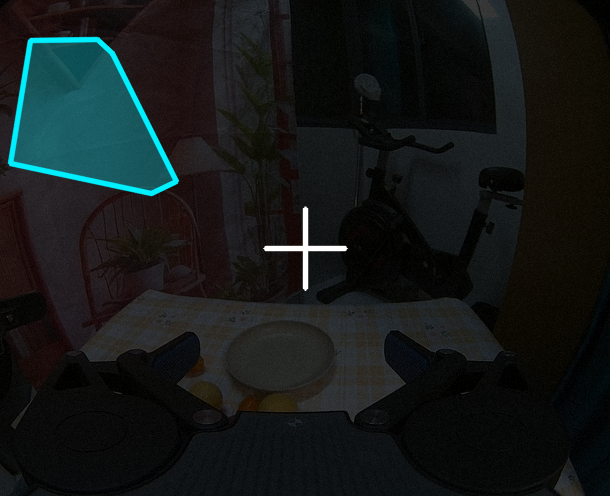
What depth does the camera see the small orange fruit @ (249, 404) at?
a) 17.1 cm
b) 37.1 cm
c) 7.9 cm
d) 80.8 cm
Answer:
b
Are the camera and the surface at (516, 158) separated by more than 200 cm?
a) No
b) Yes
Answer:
a
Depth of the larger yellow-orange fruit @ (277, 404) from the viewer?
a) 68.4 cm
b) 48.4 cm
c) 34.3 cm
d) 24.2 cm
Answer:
c
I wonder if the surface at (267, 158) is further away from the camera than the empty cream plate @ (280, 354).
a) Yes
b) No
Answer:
a
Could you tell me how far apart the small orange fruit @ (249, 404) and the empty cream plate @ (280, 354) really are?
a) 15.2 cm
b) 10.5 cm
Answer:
a
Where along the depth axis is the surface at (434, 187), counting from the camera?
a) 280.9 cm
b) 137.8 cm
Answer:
b
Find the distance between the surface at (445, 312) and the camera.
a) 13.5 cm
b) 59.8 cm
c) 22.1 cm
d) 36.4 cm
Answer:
b
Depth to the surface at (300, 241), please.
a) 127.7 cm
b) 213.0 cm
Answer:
a
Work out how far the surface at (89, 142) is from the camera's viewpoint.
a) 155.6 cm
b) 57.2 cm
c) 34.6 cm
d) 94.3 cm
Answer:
b
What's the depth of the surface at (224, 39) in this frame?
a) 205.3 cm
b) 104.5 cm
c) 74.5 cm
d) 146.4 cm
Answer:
c
